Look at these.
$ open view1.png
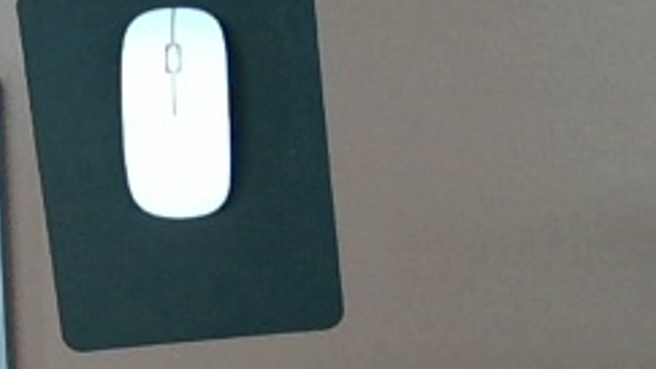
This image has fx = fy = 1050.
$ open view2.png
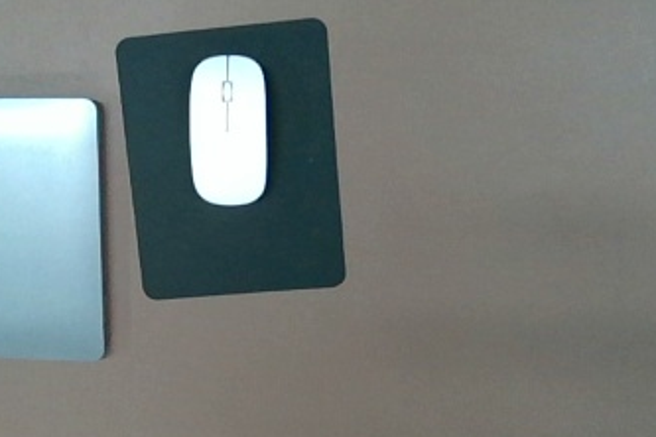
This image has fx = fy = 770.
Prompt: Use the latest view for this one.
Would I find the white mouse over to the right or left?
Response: left

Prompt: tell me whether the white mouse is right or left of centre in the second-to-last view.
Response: left

